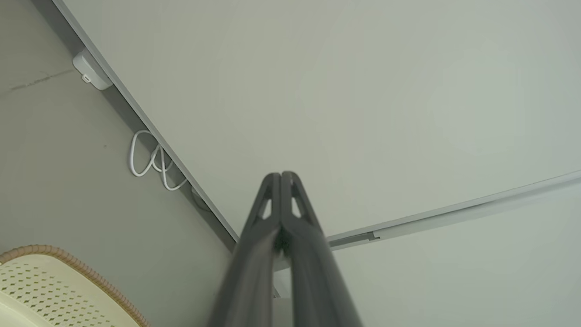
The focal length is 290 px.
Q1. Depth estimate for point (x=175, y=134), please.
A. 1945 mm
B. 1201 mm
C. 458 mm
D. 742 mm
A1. D. 742 mm

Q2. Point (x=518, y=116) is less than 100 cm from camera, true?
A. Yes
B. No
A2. A. Yes

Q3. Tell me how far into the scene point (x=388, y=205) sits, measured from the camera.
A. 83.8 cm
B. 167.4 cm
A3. A. 83.8 cm

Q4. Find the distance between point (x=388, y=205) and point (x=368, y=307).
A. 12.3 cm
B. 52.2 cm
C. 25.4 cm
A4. B. 52.2 cm

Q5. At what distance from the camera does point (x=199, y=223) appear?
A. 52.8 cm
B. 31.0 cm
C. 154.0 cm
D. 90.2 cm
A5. D. 90.2 cm

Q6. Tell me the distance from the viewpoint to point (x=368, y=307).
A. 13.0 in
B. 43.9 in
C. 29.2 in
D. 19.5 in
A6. B. 43.9 in

